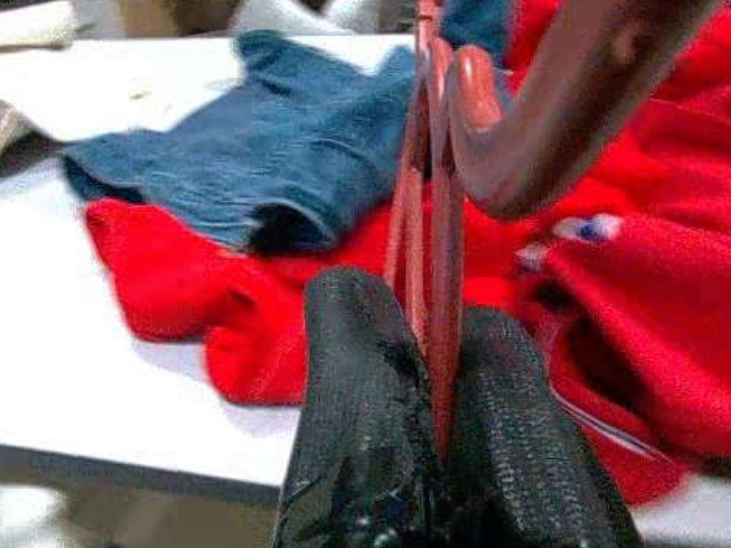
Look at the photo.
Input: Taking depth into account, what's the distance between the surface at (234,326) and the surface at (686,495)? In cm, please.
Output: Estimated: 18.0 cm.
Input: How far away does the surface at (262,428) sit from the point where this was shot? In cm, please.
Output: Roughly 24.9 cm.
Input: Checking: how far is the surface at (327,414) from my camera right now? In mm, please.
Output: 61 mm or so.
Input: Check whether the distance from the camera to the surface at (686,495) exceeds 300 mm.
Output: no
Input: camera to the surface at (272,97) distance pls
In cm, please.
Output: 56.8 cm.
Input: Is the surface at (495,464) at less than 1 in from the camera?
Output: no
